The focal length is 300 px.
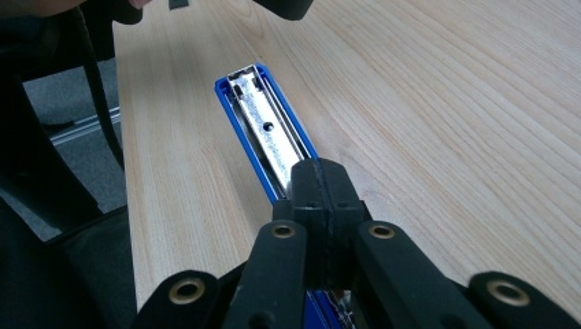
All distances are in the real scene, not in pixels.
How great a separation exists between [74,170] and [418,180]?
1225 millimetres

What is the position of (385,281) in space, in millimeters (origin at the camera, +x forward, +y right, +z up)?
(54, 17, -21)

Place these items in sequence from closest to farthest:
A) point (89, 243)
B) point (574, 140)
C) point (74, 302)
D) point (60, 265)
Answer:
point (574, 140) < point (74, 302) < point (60, 265) < point (89, 243)

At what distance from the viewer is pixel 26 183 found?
0.318 m

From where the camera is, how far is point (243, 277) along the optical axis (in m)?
0.054

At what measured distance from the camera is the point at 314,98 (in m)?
0.207

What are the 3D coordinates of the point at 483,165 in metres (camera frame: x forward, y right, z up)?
(0.161, 0.105, -0.001)

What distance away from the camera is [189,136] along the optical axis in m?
0.201

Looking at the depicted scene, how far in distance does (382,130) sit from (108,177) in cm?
107.4

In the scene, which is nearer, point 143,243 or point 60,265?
point 143,243

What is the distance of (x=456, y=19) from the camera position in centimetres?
23.7

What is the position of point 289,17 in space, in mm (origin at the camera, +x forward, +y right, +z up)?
(155, 0, 77)

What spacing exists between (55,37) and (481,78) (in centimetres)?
32.8

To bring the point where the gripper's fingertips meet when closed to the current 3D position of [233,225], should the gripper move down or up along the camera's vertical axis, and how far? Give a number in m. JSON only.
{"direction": "down", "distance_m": 0.026}

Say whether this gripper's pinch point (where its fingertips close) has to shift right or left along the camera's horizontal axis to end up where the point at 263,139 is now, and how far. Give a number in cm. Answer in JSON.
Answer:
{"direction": "left", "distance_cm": 1.9}

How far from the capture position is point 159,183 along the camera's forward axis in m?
0.181

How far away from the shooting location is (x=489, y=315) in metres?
0.050

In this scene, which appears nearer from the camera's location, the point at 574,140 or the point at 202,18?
the point at 574,140

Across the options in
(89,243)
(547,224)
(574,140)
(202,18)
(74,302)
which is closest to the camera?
(547,224)

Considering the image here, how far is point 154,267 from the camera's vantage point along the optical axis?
15.1cm

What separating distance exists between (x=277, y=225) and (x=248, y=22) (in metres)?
0.253

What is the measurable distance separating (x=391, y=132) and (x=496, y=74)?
88 millimetres

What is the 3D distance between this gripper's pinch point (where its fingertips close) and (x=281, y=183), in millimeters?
12

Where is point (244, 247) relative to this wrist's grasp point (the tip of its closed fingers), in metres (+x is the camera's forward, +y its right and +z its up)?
(0.039, -0.032, -0.036)

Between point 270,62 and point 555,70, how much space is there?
0.637 feet

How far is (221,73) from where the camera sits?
0.774 feet

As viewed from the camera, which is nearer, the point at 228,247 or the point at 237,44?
the point at 228,247
